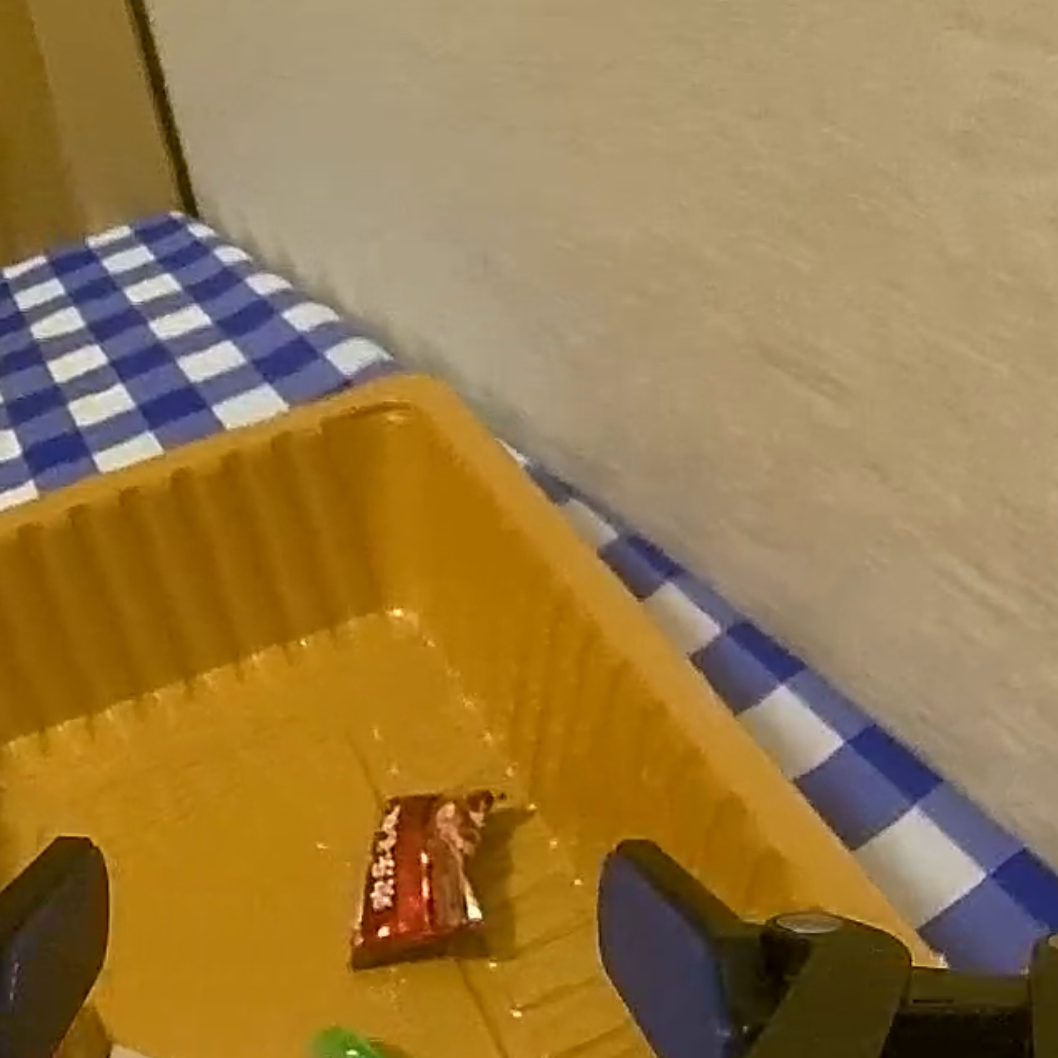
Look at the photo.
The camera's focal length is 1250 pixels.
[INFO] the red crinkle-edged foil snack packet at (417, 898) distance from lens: 0.291 m
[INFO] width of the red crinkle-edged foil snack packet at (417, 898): 0.026 m
